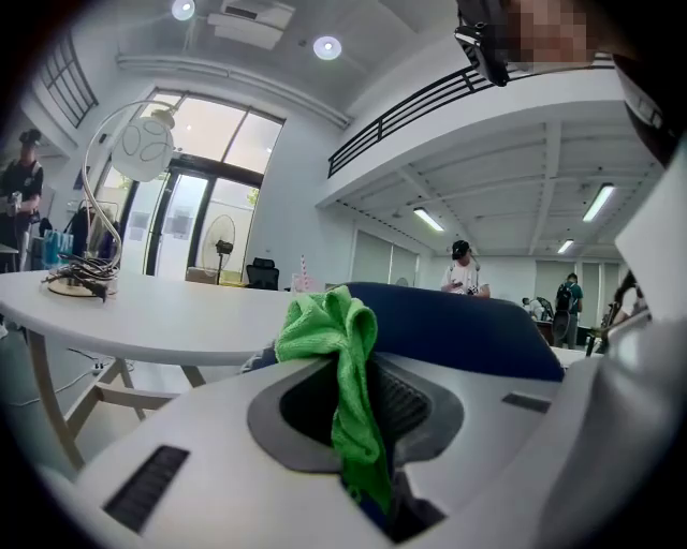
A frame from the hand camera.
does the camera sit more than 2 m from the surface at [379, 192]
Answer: yes
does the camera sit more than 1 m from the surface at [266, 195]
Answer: yes
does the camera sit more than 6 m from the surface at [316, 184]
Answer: no
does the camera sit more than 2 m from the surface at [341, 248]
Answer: yes
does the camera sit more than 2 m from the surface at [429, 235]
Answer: yes
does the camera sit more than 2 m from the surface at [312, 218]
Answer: yes
